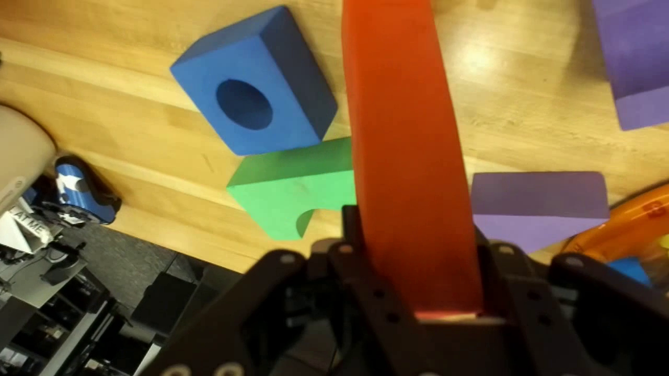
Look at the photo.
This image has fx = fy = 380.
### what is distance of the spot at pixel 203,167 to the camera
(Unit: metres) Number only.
0.38

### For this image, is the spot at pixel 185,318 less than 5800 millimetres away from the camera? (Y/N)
Y.

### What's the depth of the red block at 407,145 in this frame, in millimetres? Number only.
141

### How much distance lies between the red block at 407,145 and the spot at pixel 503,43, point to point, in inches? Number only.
4

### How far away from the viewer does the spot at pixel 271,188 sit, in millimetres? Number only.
300

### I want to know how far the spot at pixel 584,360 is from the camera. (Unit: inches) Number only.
3

